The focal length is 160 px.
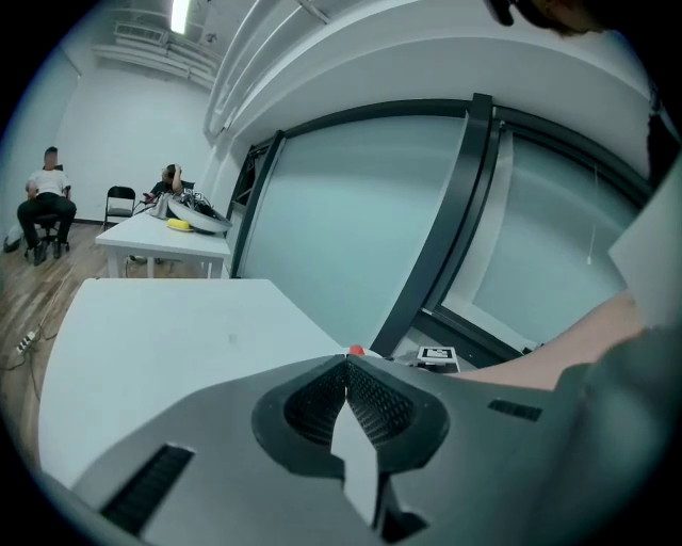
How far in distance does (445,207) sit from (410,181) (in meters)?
0.24

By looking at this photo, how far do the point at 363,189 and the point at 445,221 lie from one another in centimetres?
43.4

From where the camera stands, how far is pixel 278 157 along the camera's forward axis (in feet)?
4.23

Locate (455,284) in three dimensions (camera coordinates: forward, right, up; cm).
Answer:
(47.5, 37.7, -3.7)

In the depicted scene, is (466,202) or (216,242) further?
(216,242)

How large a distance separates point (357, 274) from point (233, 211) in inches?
84.67

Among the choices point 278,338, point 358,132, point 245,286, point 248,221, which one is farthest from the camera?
point 248,221

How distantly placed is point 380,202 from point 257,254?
1.18m

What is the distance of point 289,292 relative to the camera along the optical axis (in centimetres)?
101.4

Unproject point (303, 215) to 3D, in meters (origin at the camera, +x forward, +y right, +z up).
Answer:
(0.972, -0.252, 0.364)

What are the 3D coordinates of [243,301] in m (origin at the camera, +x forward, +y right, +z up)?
(0.433, -0.297, -0.084)

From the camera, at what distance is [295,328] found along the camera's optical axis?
0.42 metres

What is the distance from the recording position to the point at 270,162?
1295mm

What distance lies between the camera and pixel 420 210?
0.56 m

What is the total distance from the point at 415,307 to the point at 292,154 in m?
1.46

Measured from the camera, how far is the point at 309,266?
0.91m

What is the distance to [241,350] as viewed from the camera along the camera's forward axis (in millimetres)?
282

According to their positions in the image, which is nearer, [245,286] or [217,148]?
[245,286]

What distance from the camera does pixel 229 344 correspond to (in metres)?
0.28

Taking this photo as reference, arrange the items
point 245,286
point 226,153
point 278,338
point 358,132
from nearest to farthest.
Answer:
1. point 278,338
2. point 245,286
3. point 358,132
4. point 226,153

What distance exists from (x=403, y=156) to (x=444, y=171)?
0.671 feet

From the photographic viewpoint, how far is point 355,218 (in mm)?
734

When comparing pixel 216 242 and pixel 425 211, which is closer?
pixel 425 211
